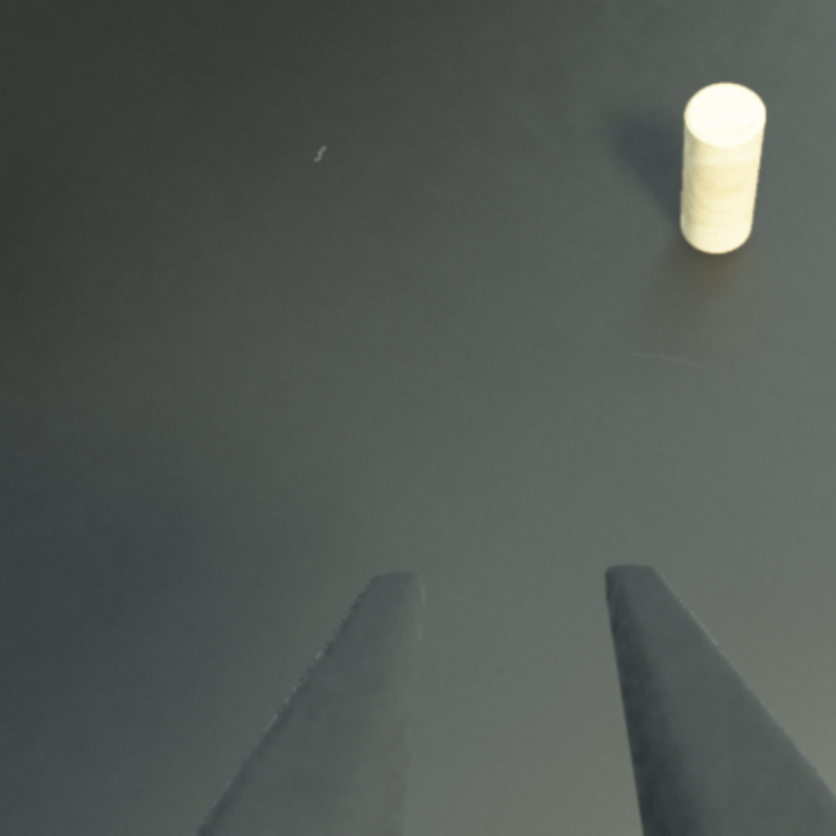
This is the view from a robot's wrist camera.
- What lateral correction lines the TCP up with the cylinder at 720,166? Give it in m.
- 0.06 m right
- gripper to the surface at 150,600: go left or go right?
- left
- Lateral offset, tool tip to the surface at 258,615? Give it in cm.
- 7 cm left
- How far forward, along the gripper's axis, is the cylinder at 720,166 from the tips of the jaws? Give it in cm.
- 23 cm
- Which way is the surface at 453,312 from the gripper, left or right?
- left
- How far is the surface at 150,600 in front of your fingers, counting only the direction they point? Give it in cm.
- 19 cm
